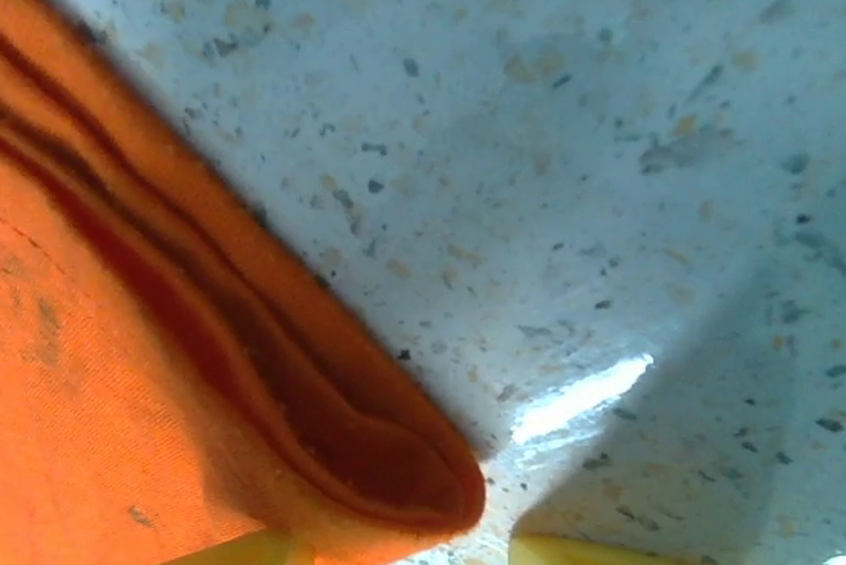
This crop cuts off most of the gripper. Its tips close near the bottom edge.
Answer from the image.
In the approach direction, what's the distance between the fingertips and the cloth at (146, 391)? Answer: Counting only the direction the gripper points, the cloth is ahead of the jaw tips by 11 mm.
How far to the left or right of where the gripper is pointing is the cloth? Answer: The left-right offset of the cloth with respect to the end effector is 42 mm left.
